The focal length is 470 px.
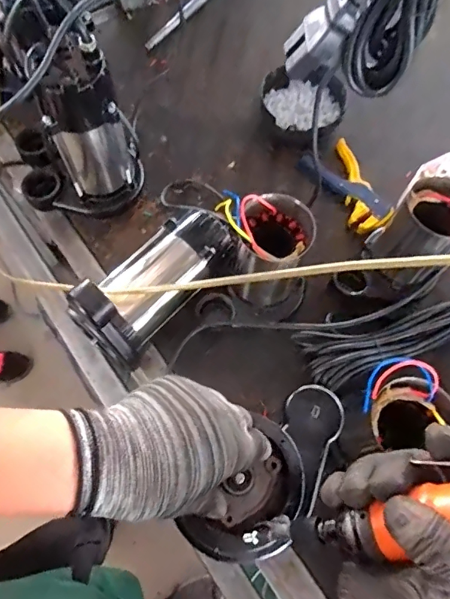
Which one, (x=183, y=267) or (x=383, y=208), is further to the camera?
(x=383, y=208)

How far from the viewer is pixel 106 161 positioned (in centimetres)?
63.1

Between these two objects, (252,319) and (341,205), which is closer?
(252,319)

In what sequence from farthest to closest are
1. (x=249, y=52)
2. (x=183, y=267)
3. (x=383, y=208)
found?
1. (x=249, y=52)
2. (x=383, y=208)
3. (x=183, y=267)

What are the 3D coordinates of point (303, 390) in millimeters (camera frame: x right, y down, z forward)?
(72, 83, 428)

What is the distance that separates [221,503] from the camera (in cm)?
37.1

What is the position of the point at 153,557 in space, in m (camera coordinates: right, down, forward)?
(-0.202, 0.730, 1.321)

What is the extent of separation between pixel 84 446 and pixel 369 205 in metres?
0.601

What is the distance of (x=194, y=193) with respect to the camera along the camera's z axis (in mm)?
757

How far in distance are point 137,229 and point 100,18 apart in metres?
0.452

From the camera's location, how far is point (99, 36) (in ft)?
2.888

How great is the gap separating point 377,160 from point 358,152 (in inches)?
1.37

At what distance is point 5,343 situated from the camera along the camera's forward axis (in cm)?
143.9

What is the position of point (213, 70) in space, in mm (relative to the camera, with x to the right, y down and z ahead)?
(-21, -422, 858)

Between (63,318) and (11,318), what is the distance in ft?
2.902

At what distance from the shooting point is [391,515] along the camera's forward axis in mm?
258

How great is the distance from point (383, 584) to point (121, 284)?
17.62 inches

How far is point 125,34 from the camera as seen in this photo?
907mm

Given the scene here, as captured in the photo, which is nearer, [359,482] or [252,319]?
[359,482]

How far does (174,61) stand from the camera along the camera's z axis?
0.867m

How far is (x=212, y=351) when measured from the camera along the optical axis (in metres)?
0.662

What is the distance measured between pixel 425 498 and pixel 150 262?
45.2 centimetres

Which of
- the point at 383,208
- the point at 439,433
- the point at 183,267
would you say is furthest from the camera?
the point at 383,208
